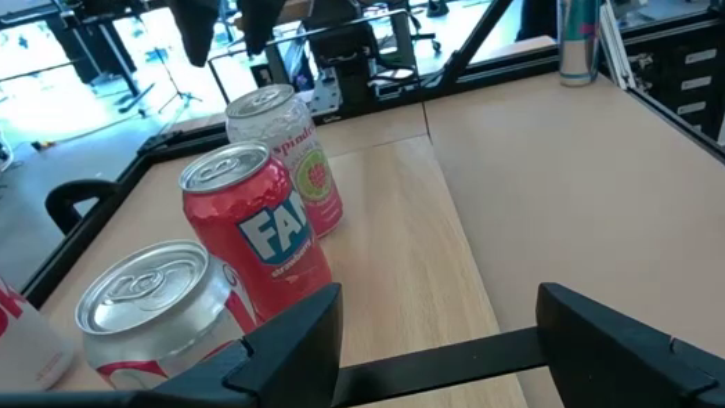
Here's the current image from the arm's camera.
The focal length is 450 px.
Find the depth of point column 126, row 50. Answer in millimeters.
4022 mm
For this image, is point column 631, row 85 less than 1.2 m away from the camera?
yes
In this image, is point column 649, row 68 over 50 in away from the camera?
no
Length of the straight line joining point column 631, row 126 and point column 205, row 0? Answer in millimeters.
474 mm
